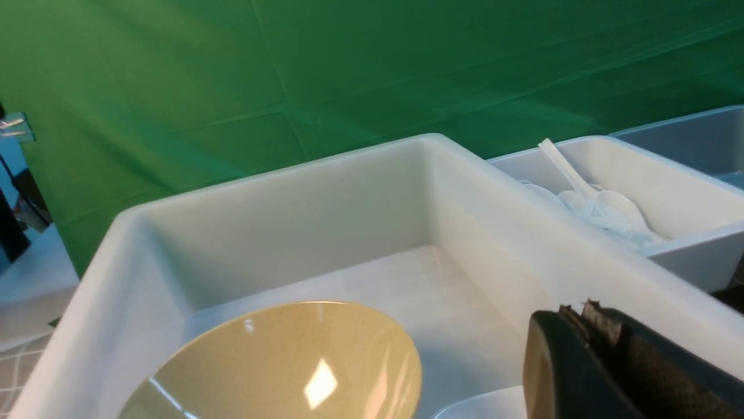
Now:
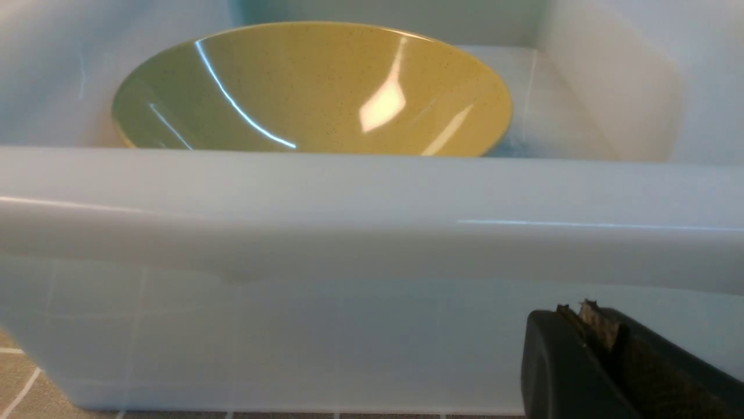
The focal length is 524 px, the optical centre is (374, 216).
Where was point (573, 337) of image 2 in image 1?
on the gripper
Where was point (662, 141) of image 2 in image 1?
hidden
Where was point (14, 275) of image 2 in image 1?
out of view
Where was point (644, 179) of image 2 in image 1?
out of view
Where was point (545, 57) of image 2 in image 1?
[443, 250]
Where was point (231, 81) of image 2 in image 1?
[189, 400]
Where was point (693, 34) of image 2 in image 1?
[533, 245]
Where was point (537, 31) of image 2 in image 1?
[430, 231]
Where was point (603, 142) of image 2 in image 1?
[508, 326]
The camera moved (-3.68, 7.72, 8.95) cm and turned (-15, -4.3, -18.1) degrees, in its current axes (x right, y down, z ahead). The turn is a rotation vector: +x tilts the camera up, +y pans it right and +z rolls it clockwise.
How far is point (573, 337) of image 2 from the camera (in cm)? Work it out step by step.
Same point in image 1: it moves with the camera, so can't triangulate
Depth by eye ~ 10.3 cm
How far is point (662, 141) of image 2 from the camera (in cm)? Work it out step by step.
Same point in image 1: hidden, so can't triangulate
Depth by eye ~ 36.9 cm
